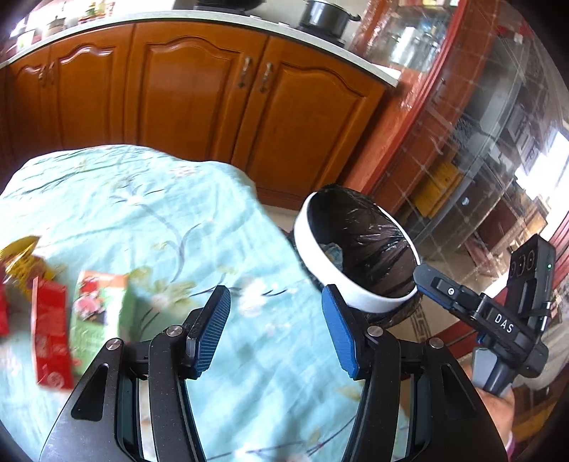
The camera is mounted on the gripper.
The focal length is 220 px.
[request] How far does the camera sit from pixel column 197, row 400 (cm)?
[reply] Its depth is about 12.4 centimeters.
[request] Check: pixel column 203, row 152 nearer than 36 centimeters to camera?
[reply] No.
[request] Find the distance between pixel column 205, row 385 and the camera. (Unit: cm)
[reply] It's 13.5 centimeters away.
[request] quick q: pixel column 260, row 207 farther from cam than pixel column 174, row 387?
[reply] Yes.
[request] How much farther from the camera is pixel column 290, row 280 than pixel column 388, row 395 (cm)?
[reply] 18.1 centimeters more distance.
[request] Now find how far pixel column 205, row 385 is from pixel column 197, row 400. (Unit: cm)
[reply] I'd say 1.5 centimeters.
